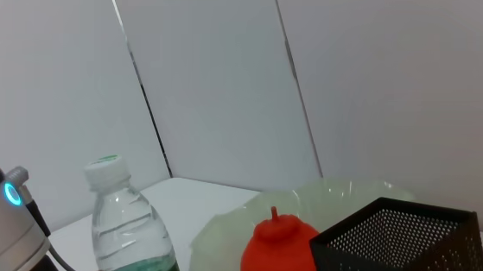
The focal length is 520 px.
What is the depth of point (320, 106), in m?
0.613
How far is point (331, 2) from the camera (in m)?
0.543
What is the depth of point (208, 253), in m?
0.511
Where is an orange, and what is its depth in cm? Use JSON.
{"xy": [275, 256], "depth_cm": 45.1}
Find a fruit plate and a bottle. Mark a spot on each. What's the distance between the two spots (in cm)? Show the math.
Fruit plate: pixel (219, 233), depth ≈ 54.1 cm
Bottle: pixel (136, 268), depth ≈ 40.3 cm
Gap in the image plane ≈ 6.2 cm
Depth gap = 54.1 - 40.3 = 13.8 cm
Straight-line distance = sqrt(gap in the image plane^2 + depth gap^2) = sqrt(6.2^2 + 13.8^2) = 15.1 cm
